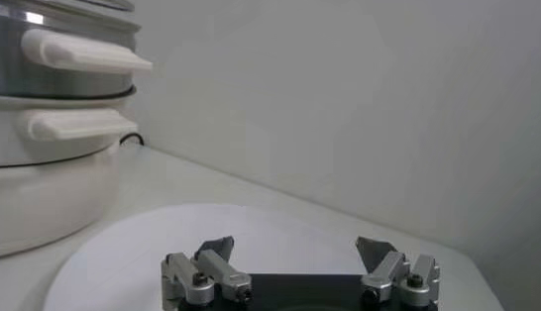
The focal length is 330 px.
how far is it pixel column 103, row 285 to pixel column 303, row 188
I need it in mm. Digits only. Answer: 377
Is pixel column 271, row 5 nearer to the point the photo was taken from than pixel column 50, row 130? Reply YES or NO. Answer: NO
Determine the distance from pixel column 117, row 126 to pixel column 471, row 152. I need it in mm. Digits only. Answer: 492
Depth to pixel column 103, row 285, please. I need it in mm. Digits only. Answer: 266
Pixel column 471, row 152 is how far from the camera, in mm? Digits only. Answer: 493
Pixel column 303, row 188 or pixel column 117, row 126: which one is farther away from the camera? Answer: pixel column 303, row 188
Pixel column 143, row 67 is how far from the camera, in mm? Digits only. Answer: 294
